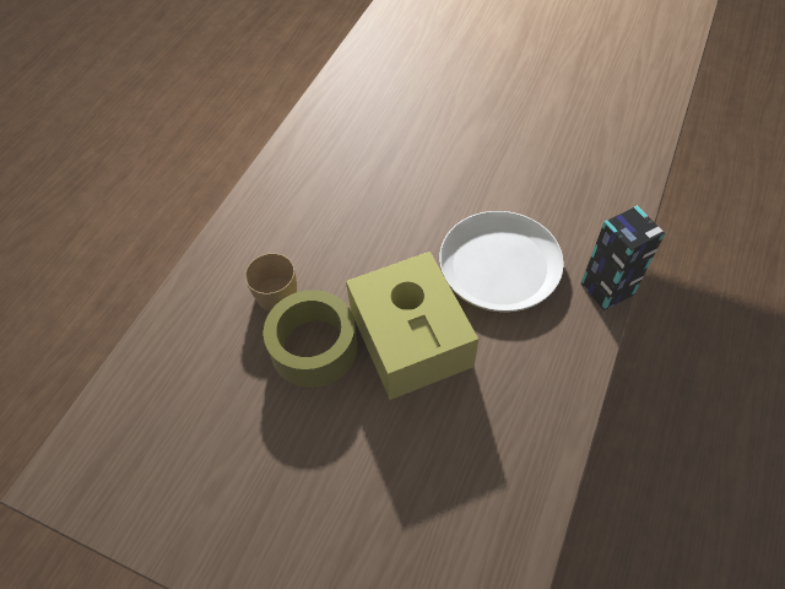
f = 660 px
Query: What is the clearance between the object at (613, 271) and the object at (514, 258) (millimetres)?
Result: 26mm
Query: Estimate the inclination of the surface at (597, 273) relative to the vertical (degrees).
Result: 0 deg
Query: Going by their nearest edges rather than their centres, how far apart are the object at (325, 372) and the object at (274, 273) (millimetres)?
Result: 12mm
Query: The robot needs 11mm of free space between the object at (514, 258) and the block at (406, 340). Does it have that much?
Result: yes
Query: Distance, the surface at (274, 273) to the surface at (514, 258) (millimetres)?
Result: 316mm
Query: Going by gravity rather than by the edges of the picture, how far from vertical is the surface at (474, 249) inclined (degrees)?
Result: 90 deg
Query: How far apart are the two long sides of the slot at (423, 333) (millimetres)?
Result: 21mm
